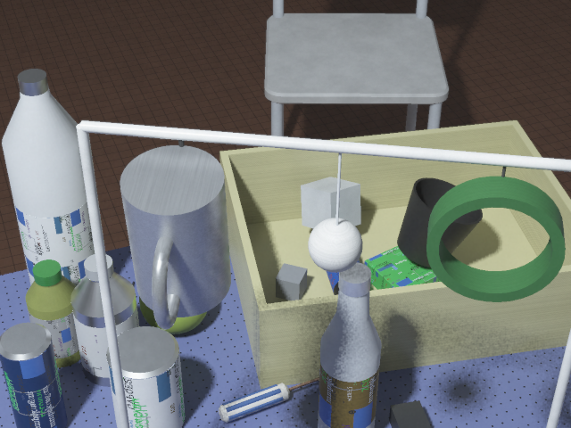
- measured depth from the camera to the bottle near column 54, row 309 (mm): 1111
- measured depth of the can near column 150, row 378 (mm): 1011
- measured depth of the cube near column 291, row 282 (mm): 1231
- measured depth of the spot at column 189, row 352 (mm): 1184
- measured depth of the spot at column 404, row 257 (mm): 1272
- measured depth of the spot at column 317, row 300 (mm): 1080
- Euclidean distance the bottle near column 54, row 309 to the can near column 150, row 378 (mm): 165
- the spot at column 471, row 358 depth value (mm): 1176
